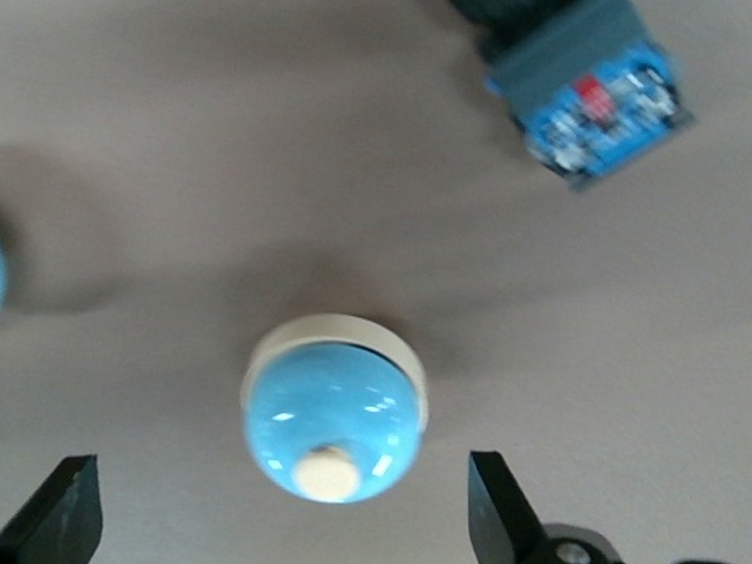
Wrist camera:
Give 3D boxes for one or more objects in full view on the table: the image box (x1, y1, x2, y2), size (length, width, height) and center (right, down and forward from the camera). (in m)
1. blue and beige round part: [243, 314, 428, 504], [0.058, 0.043, 0.039], [-0.014, 0.040, 0.208] m

